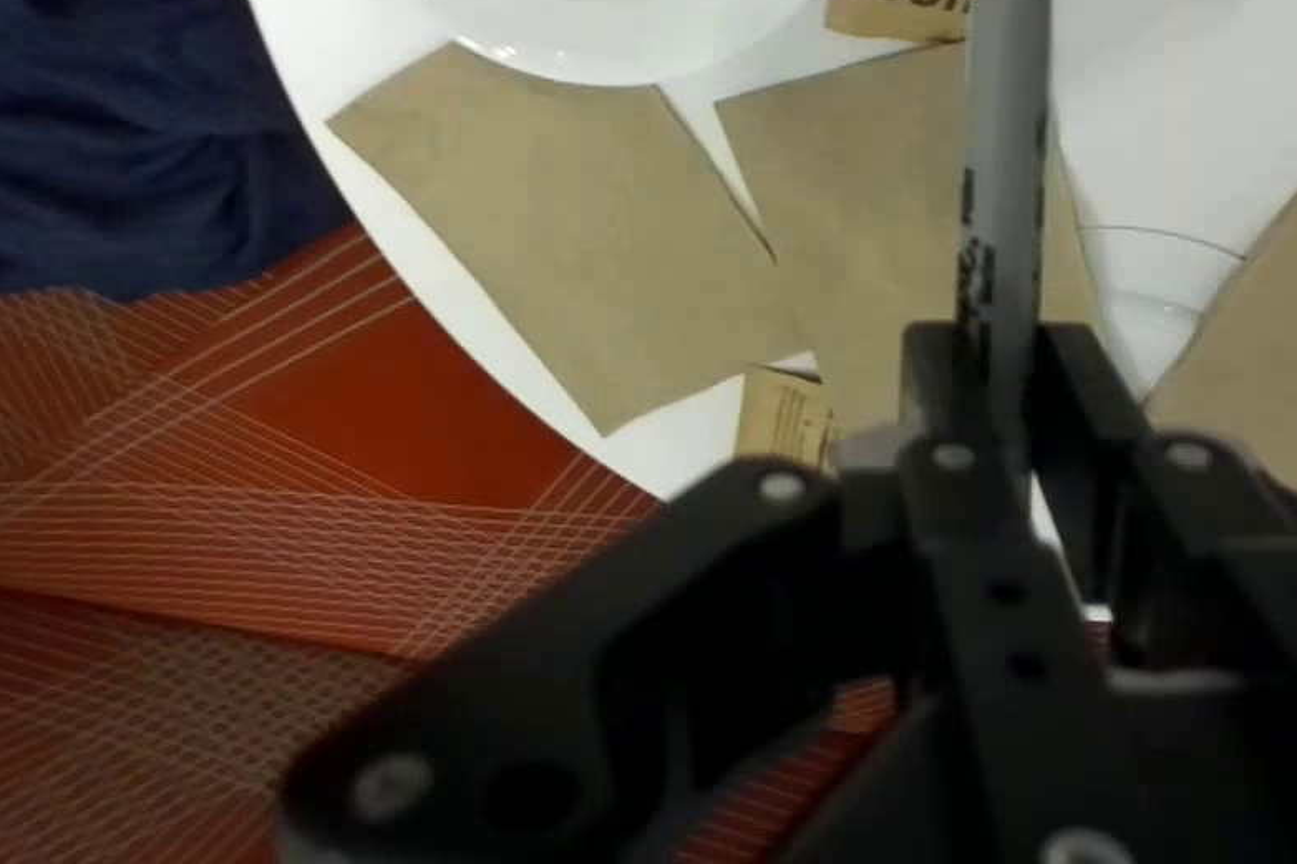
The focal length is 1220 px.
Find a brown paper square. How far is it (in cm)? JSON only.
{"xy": [563, 186], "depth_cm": 43.3}
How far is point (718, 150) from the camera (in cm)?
42.1
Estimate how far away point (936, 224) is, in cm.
42.6
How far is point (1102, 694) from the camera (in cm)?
8.5
